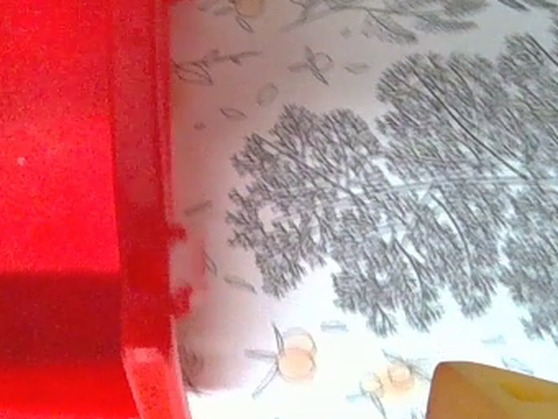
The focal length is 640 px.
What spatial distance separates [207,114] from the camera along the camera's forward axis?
0.670 feet

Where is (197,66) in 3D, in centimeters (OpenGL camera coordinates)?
(-2.6, 4.6, -20.5)

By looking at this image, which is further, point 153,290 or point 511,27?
point 511,27

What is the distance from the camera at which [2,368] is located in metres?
0.189

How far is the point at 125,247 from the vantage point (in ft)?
0.408

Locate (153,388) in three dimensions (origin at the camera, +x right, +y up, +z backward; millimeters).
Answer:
(-25, -36, -130)

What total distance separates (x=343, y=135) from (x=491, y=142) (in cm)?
4.4

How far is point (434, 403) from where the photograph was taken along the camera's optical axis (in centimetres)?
9.9

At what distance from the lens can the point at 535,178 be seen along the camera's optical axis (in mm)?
204

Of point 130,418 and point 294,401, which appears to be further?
point 294,401

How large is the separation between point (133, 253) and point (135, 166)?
1.7cm

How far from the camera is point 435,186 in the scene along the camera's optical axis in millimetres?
203

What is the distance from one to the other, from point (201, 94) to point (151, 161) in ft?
0.275

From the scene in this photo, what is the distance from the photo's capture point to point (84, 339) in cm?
19.7

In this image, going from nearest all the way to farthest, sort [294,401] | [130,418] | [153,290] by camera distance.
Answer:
[153,290] < [130,418] < [294,401]

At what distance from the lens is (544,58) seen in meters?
0.205

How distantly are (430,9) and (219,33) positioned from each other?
6.7 centimetres

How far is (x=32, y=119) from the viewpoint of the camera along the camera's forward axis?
20.0 centimetres

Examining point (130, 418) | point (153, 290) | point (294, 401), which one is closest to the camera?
point (153, 290)

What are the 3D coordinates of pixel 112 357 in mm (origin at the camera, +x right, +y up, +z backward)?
(-51, -45, -195)

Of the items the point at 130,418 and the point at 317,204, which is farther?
the point at 317,204

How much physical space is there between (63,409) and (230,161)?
88 millimetres
